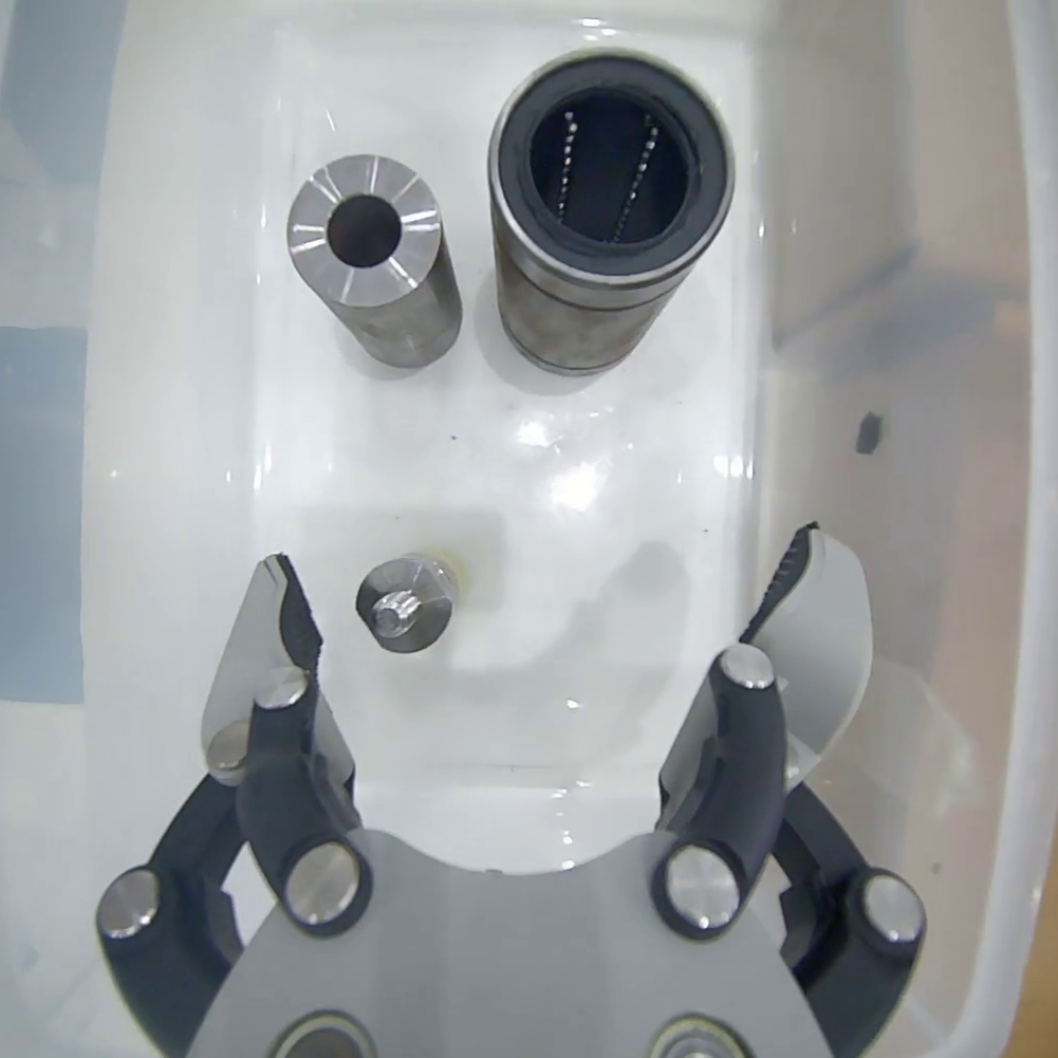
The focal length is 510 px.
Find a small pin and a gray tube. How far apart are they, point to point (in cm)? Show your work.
Small pin: pixel (402, 611), depth ≈ 12.2 cm
Gray tube: pixel (372, 262), depth ≈ 12.8 cm
Difference across the image ≈ 8.9 cm
Depth difference = 12.8 − 12.2 = 0.6 cm
Total distance = √(difference across the image² + depth difference²) = √(8.9² + 0.6²) = 8.9 cm
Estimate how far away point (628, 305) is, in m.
0.113
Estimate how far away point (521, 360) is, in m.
0.173
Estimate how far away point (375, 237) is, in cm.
12.7
